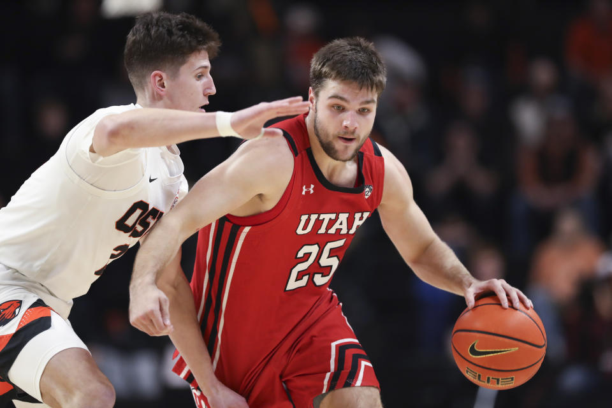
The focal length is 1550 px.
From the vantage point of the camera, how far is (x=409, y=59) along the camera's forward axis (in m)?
21.5

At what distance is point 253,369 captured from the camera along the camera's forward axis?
912cm

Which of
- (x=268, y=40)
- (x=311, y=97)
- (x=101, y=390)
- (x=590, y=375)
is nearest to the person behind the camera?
(x=101, y=390)

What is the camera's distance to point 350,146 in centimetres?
852

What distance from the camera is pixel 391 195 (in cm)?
949

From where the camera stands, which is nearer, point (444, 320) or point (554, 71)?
point (444, 320)

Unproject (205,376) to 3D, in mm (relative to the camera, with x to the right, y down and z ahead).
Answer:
(-579, 994, 8930)

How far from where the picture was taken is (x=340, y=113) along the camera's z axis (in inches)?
333

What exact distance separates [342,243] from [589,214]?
1040 centimetres

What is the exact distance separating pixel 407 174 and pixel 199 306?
1.57 metres

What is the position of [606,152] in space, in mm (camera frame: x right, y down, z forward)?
(3866, -668, 19922)

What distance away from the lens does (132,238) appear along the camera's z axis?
27.9ft

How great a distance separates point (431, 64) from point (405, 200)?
13.7 meters

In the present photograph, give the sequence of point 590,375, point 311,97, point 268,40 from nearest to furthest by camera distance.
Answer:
point 311,97 < point 590,375 < point 268,40

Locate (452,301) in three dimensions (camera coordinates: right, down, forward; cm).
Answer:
(163, 109, 1722)

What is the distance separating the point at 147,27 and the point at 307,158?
1.16m

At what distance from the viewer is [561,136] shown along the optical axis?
19.3 meters

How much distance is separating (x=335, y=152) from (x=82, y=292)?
1.61 m

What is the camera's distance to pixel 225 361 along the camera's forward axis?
9.23 metres

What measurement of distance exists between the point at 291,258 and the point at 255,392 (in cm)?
85

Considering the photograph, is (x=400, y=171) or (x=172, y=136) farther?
(x=400, y=171)

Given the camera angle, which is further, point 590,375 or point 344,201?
point 590,375

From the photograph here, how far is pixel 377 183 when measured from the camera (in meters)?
9.26
